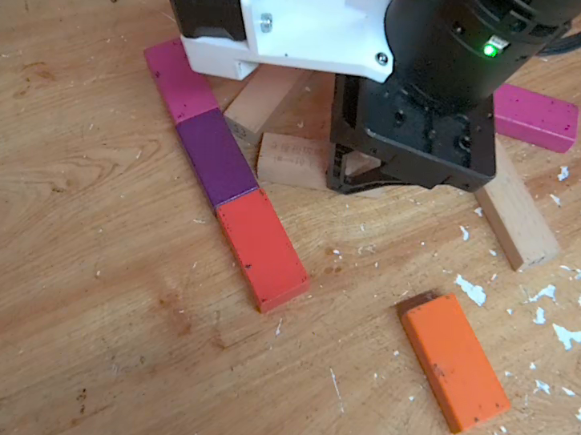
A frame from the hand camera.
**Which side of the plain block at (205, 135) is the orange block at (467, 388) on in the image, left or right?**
Right

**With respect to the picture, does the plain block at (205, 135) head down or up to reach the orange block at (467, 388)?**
Down

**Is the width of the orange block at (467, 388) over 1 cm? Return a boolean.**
True

